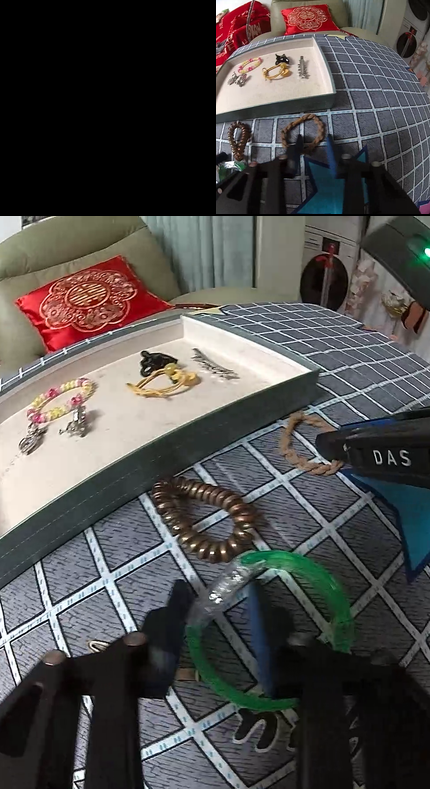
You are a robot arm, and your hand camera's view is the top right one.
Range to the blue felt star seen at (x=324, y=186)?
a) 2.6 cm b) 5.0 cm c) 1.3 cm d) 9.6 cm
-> d
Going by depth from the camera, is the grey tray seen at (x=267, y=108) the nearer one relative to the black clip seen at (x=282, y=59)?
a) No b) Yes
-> b
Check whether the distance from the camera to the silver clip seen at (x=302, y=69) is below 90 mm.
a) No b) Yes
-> a
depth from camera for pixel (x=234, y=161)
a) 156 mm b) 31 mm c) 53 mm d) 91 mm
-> d
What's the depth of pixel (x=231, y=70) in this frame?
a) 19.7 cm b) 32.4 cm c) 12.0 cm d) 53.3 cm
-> a
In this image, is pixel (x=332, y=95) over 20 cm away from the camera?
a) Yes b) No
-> b
